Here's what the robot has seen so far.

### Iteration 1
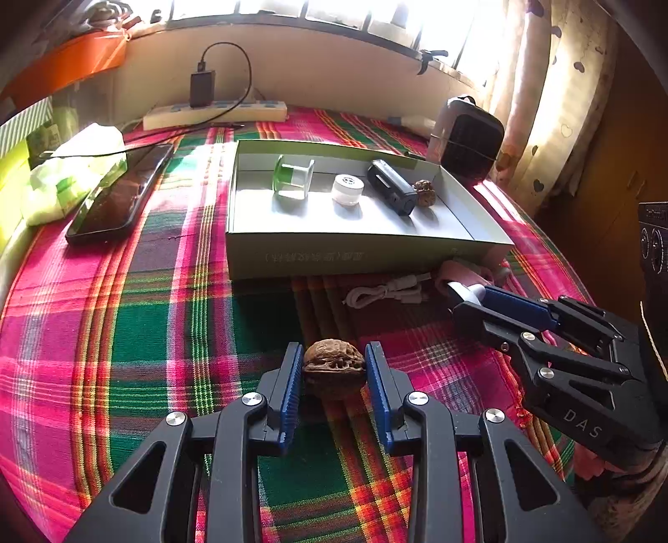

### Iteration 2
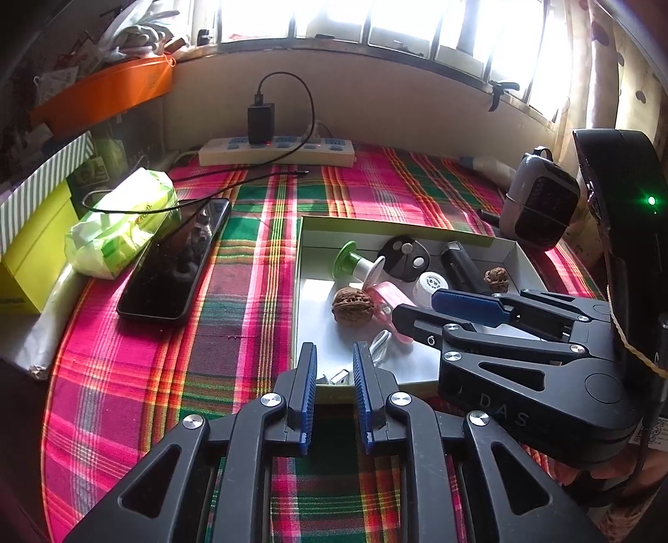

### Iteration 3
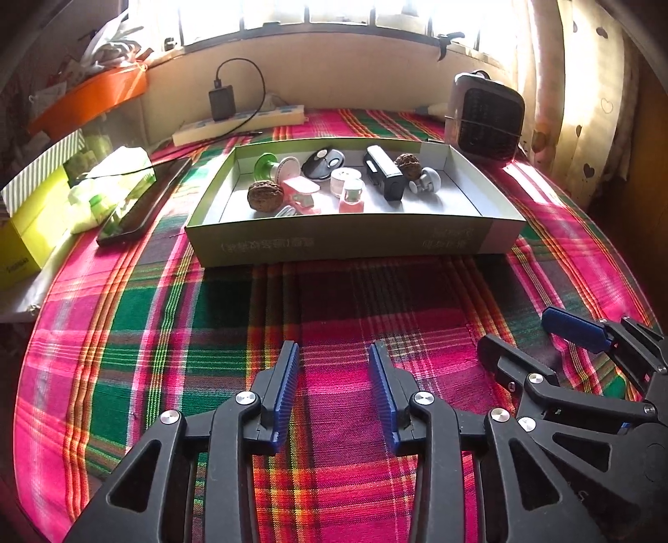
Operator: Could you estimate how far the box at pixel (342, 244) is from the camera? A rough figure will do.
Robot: Roughly 0.16 m.
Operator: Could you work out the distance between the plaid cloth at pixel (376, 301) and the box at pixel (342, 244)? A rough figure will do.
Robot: Roughly 0.04 m.
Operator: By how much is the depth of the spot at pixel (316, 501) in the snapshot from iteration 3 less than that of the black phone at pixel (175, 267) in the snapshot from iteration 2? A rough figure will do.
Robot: 0.11 m.
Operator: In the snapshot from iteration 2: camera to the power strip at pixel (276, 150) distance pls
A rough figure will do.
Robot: Roughly 0.35 m.
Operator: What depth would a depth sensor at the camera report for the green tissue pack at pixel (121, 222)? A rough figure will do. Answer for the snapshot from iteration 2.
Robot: Roughly 0.18 m.
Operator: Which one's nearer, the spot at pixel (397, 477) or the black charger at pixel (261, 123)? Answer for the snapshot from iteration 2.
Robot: The spot at pixel (397, 477).
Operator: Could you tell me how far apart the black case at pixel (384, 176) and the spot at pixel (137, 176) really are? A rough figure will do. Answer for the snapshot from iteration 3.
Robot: Roughly 0.31 m.
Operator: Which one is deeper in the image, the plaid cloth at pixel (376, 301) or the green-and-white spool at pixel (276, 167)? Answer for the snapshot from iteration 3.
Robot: The green-and-white spool.
